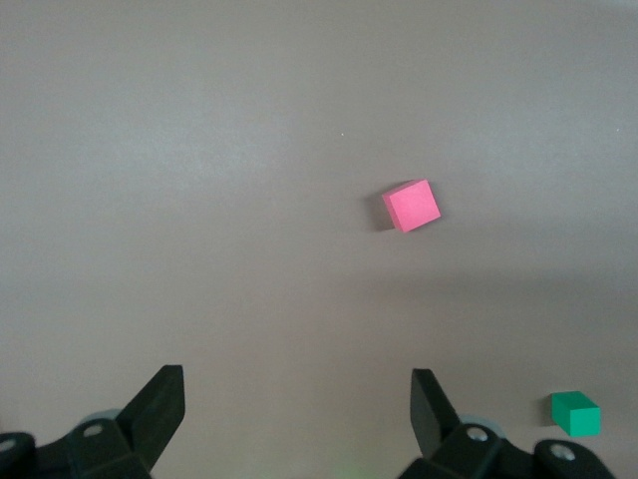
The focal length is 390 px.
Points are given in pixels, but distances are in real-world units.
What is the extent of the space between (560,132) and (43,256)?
33.67 inches

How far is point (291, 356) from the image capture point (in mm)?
657

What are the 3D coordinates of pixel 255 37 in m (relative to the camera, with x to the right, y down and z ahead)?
(-0.100, -0.310, 0.578)

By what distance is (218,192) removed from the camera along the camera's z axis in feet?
2.011

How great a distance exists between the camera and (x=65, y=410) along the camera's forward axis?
2.193ft

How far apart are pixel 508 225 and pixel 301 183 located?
1.126 ft

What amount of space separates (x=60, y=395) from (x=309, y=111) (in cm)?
64.2

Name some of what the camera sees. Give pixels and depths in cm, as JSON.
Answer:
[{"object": "red cube", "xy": [411, 206], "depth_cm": 56.0}, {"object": "green cube", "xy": [575, 412], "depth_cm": 62.6}]

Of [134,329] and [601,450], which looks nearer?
[134,329]

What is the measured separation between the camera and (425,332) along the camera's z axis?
653mm

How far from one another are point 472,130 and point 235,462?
2.281ft

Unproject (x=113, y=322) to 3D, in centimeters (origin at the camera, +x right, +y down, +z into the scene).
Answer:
(-35.1, 13.3, 64.5)

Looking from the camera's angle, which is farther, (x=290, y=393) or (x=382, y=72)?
(x=290, y=393)

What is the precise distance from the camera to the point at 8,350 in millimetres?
650

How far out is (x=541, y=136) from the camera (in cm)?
60.5

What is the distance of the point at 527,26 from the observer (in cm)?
58.0

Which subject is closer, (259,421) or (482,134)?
(482,134)

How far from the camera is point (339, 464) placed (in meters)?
0.690
